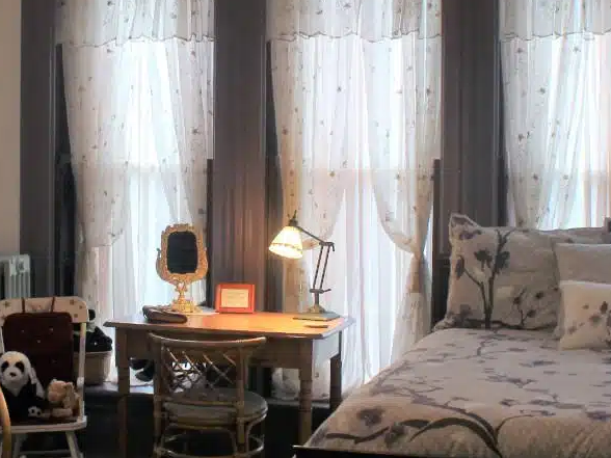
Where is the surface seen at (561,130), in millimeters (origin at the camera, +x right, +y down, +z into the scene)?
(1021, -395, 5370)

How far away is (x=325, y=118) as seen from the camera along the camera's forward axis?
18.3 ft

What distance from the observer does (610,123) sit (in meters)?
5.34

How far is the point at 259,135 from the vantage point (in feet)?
18.3

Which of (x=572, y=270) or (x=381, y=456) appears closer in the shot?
(x=381, y=456)

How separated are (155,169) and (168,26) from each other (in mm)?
629

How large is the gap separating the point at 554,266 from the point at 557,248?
68 mm

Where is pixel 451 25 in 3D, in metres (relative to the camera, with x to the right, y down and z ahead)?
(0.58, -0.82, 5.37)

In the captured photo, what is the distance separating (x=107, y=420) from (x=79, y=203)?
0.98 m

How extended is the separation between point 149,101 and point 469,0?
1.44 meters

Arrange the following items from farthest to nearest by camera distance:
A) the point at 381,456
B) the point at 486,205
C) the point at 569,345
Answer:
the point at 486,205
the point at 569,345
the point at 381,456

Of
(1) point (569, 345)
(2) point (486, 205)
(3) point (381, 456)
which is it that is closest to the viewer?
(3) point (381, 456)

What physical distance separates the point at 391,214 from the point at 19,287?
64.7 inches

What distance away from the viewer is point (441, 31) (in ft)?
17.8

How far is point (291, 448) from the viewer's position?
549 centimetres

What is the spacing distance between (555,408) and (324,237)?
91.1 inches

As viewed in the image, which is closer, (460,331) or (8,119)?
(460,331)

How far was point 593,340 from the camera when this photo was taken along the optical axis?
4.36 meters

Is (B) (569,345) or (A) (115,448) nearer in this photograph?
(B) (569,345)

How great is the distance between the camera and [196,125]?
571 centimetres

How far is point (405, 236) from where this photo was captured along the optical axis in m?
5.51

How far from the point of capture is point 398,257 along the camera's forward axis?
5.56 metres

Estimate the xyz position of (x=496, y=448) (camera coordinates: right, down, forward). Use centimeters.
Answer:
(47, 54, 328)
